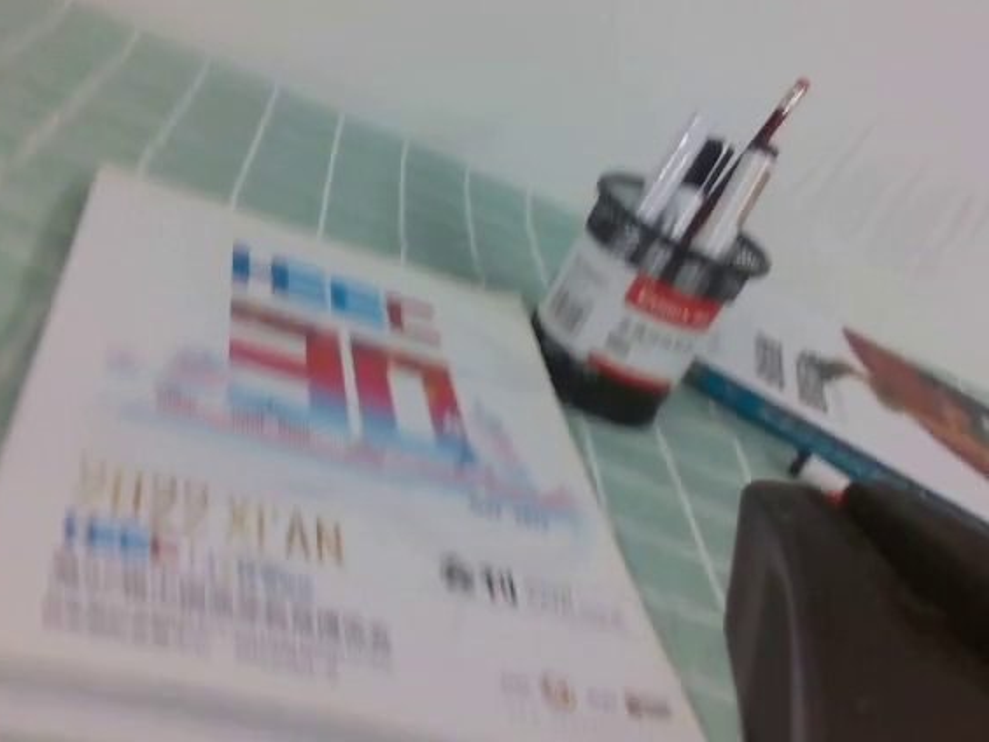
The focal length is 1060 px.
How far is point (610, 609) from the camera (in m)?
0.375
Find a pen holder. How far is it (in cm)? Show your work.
Pixel: (629, 308)
Opposite edges: (582, 409), (675, 240)
Size in the image = √((675 − 582)² + (409 − 240)²) = 193 px
True size ≈ 9.9 cm
Distance = focal length × true size / size in the image = 1060 × 9.9 / 193 = 54.4 cm
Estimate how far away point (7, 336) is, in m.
0.385
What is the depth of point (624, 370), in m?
0.532
